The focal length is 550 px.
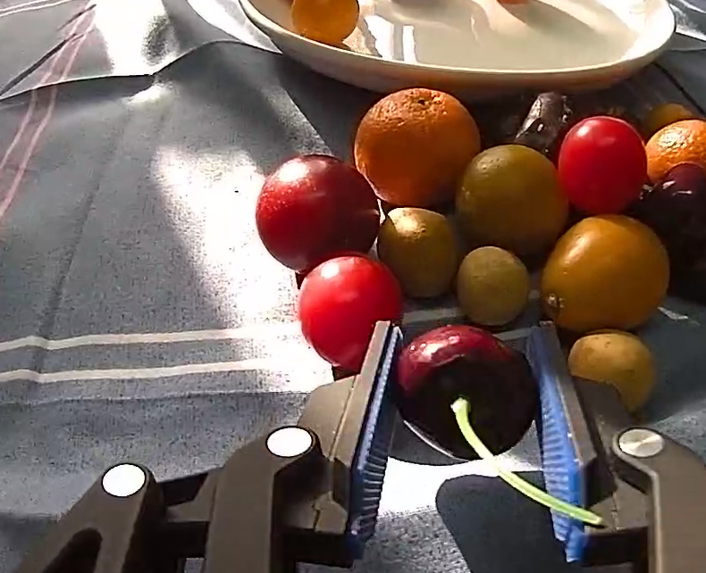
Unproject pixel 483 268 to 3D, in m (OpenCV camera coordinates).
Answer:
(0.038, -0.005, 0.159)

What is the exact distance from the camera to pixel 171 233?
19.7cm

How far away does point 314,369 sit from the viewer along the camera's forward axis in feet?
0.527

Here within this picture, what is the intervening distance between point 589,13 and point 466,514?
0.314 m

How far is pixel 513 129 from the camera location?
19.9 cm

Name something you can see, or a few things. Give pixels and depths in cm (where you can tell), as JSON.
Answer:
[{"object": "dark red cherry", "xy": [465, 392], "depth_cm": 10.3}, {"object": "white oval plate", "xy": [558, 57]}]

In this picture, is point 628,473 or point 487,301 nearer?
point 628,473

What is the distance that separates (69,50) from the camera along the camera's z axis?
0.292m

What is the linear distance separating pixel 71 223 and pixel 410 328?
0.464 ft

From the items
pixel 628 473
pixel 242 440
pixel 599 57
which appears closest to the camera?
pixel 628 473

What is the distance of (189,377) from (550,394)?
0.347 ft

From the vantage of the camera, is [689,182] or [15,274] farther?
[15,274]

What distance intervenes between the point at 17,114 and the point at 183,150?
120 mm

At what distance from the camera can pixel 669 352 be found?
0.154 metres

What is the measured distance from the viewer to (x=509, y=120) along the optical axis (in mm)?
203

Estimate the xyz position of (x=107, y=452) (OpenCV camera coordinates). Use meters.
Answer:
(-0.072, 0.049, 0.142)

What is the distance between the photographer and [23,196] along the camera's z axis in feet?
0.695

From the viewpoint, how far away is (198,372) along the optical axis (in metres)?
0.160
